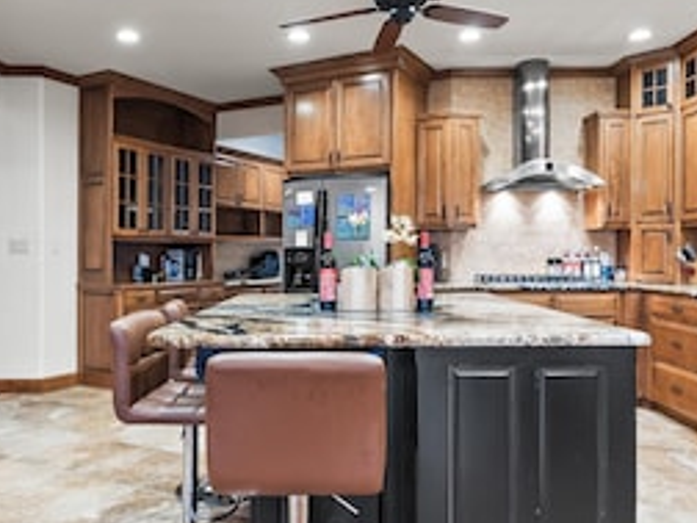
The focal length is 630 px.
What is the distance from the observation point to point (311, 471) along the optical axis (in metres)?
1.52

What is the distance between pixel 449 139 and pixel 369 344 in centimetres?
381

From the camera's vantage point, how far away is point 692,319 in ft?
13.2

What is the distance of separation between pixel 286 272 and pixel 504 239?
1.90 meters

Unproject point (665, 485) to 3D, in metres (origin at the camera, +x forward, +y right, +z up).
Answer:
(3.19, 1.59, -1.11)

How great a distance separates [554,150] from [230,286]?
11.6ft

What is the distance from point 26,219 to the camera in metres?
5.29

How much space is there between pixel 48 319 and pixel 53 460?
2067 millimetres

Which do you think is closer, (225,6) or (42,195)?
(225,6)

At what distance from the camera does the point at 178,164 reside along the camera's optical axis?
20.8ft

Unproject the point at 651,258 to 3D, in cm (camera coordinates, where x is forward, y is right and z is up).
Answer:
(495, 239, 4)

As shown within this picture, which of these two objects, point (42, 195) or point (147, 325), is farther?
point (42, 195)

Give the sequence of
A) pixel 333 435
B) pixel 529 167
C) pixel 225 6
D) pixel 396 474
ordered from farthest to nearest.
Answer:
1. pixel 529 167
2. pixel 225 6
3. pixel 396 474
4. pixel 333 435

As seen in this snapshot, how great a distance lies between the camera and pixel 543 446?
70.4 inches

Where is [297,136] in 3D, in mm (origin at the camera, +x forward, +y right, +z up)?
(5253, -427, 1061)

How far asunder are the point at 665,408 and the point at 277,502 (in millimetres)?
3387

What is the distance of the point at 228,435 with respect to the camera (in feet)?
4.99

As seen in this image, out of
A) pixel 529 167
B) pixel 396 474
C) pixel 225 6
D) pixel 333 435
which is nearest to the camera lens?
pixel 333 435

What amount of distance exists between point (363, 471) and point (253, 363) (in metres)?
0.37

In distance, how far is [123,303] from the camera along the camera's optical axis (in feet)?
18.3

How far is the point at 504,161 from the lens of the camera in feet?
17.7

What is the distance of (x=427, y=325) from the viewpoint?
202 cm
